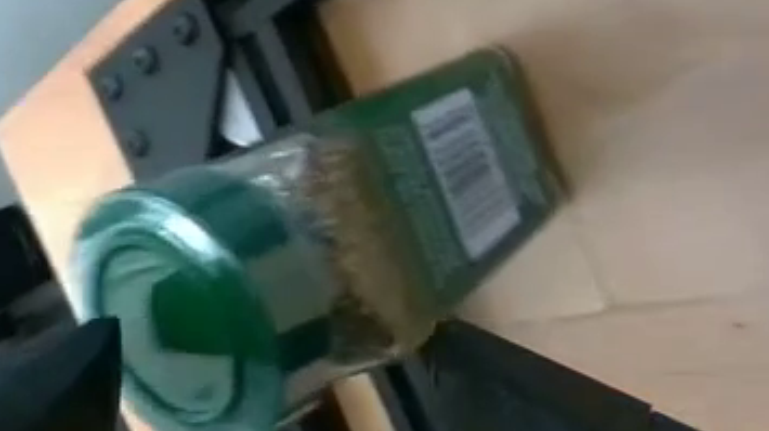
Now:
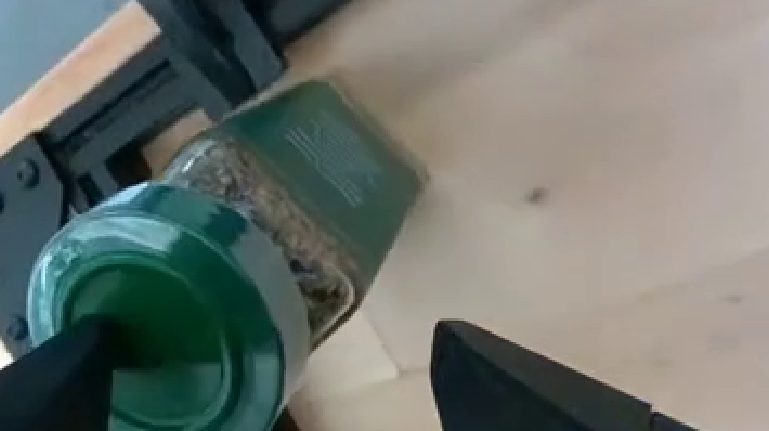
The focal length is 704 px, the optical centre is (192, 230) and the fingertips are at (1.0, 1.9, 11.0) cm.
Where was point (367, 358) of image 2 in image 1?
[563, 283]
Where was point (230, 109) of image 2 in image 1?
out of view
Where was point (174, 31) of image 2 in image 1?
out of view
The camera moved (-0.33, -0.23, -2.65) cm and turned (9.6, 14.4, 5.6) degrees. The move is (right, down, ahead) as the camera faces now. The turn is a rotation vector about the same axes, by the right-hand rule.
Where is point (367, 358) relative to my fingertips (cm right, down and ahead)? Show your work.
Match in image 1: (563, 283)
Lens distortion: small, but the point shifts too little to triangulate reliably
Estimated depth ≈ 20.7 cm
Right of the camera = (x - centre x) · depth / focal length = (367 - 192) · 20.7 / 704 = 5.1 cm
Down from the camera = (y - centre y) · depth / focal length = (358 - 230) · 20.7 / 704 = 3.8 cm
From the fingertips = (right, down, depth) - fingertips = (5.1, 3.8, 20.7) - (1.0, 1.9, 11.0) = (4.1, 1.9, 9.7) cm
Would the fingertips close on that exact spot? no
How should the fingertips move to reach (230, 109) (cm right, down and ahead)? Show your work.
Match in image 1: out of view, so can't triangulate
Estimated depth ≈ 18.0 cm
Right of the camera = (x - centre x) · depth / focal length = (230 - 192) · 18.0 / 704 = 1.0 cm
Down from the camera = (y - centre y) · depth / focal length = (109 - 230) · 18.0 / 704 = -3.1 cm
From the fingertips = (right, down, depth) - fingertips = (1.0, -3.1, 18.0) - (1.0, 1.9, 11.0) = (0.0, -5.0, 7.0) cm
Would the fingertips close on that exact spot? no
